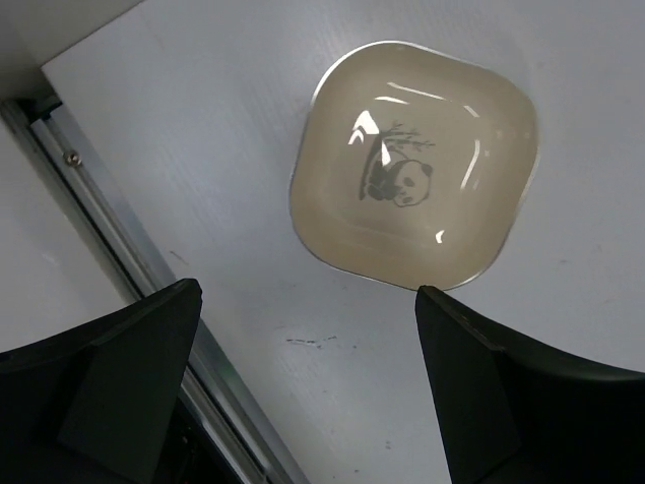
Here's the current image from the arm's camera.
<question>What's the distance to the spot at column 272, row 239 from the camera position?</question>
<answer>about 29.8 cm</answer>
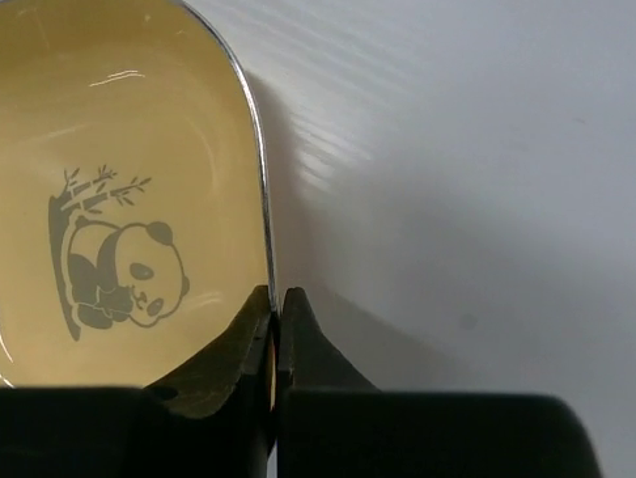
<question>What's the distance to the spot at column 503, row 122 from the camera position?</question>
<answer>about 16.1 cm</answer>
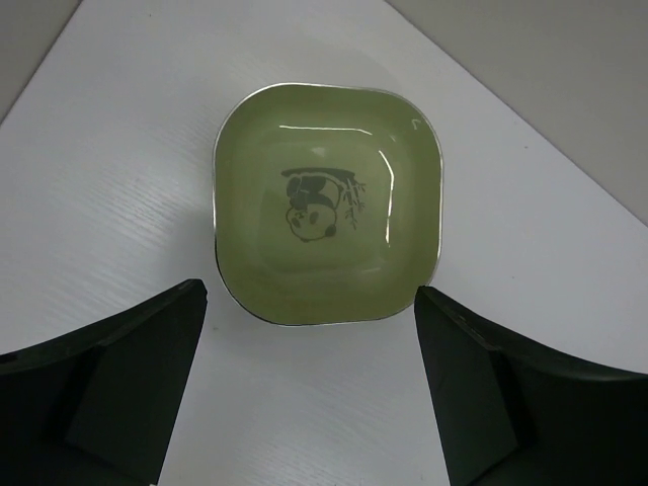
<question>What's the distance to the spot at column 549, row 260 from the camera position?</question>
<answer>about 32.3 cm</answer>
